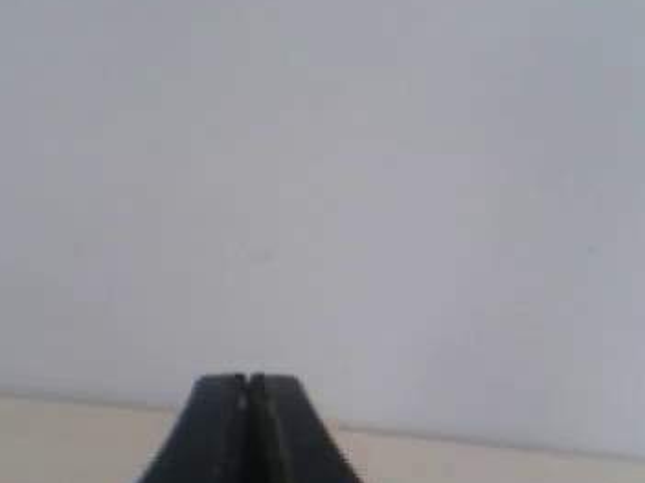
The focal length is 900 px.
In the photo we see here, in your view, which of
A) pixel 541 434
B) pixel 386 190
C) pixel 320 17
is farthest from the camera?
pixel 541 434

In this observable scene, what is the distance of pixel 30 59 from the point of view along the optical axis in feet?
1.742

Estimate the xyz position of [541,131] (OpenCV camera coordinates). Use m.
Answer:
(0.144, -0.074, 0.615)

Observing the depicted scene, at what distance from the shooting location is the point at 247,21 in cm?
54.5

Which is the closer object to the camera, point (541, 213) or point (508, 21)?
point (508, 21)

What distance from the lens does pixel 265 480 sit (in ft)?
0.304

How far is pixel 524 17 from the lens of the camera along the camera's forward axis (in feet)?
1.889

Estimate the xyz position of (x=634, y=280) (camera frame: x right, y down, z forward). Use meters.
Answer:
(0.225, 0.027, 0.683)

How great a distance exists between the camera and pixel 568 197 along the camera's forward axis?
64.2 centimetres

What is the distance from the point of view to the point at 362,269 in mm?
643

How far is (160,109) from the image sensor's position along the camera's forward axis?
562 millimetres

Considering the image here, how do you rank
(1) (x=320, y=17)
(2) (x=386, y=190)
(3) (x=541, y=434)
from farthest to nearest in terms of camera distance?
1. (3) (x=541, y=434)
2. (2) (x=386, y=190)
3. (1) (x=320, y=17)

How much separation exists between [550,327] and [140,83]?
1.156ft

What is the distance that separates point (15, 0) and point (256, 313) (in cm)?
26.7

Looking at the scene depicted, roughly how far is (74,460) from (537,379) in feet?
1.147

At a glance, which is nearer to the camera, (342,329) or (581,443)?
(342,329)

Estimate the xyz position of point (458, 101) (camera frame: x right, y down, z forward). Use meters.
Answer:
(0.088, -0.091, 0.595)

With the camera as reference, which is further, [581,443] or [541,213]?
[581,443]

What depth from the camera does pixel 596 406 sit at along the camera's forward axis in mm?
733

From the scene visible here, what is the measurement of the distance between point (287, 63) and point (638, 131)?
9.58 inches

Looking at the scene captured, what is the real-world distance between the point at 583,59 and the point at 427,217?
14.3cm

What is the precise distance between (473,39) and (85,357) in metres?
0.340

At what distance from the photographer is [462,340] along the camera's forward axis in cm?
68.5
